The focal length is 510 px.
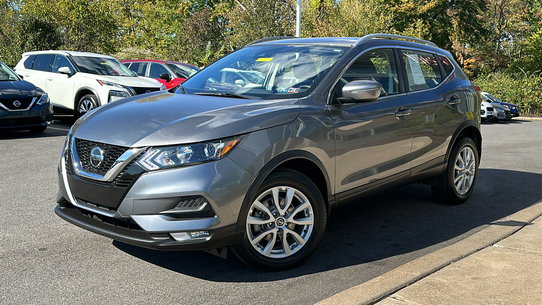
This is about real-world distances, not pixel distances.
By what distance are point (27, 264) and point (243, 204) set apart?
175 cm

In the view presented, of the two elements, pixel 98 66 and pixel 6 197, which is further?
pixel 98 66

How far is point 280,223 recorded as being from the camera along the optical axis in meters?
3.78

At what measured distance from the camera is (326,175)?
4070mm

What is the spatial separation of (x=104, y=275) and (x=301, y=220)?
149 cm

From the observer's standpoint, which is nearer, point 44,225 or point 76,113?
point 44,225

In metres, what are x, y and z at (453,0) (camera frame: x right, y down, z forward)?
(13.66, -11.38, 38.16)

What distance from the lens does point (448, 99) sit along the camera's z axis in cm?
557

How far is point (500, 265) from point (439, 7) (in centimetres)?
3682

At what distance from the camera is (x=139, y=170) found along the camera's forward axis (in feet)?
10.9

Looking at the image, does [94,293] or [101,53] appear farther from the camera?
[101,53]

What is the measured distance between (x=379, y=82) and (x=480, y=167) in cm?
497

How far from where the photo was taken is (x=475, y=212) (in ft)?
18.7

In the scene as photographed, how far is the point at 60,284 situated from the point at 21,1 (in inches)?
1544

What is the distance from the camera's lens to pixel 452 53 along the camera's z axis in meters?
43.5

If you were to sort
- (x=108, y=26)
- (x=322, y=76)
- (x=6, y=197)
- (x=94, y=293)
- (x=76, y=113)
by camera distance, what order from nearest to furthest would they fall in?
(x=94, y=293), (x=322, y=76), (x=6, y=197), (x=76, y=113), (x=108, y=26)

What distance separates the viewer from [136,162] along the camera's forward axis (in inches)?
132

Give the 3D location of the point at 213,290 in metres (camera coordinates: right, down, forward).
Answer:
(-0.39, 0.95, 3.49)

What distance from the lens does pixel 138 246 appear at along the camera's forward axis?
4.32 meters

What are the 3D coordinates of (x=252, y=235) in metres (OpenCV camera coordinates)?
(-0.13, 0.60, 3.67)

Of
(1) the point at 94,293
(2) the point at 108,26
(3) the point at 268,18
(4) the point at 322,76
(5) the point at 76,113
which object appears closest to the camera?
(1) the point at 94,293

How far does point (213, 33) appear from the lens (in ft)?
120

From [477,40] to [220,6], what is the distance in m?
21.0
